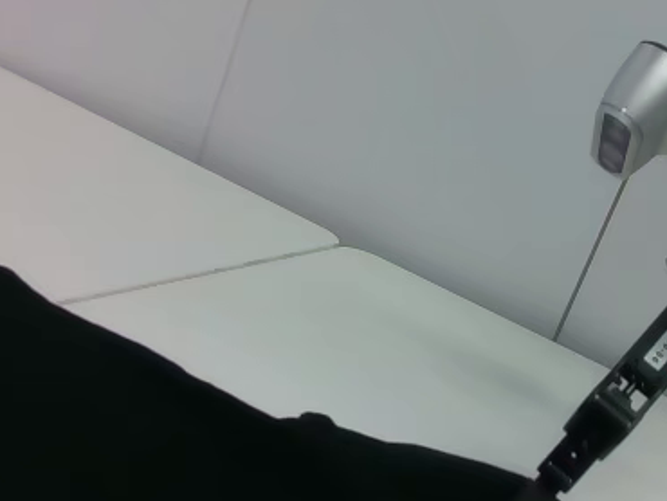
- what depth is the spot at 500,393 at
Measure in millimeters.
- 703 mm
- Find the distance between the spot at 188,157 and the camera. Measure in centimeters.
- 97.2 cm
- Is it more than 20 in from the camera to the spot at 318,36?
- yes
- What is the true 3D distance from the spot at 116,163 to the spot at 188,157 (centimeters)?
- 9.3 cm
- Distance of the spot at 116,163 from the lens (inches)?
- 35.1 in
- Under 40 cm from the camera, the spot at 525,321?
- no
